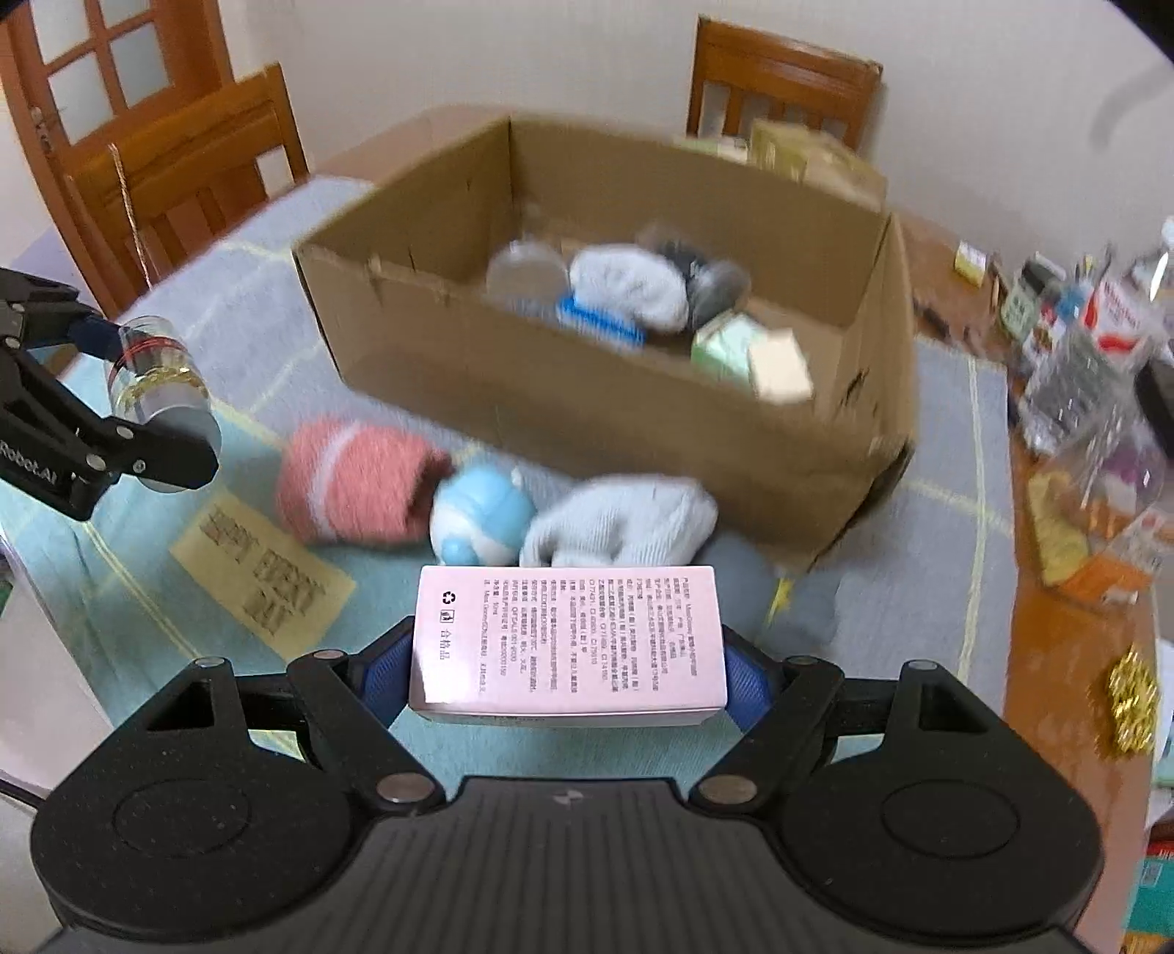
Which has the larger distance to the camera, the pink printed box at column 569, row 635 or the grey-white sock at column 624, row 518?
The grey-white sock

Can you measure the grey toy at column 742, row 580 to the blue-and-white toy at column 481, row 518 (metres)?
About 0.108 m

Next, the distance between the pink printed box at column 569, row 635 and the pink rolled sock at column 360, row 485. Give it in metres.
About 0.151 m

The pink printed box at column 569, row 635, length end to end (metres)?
About 0.069 m

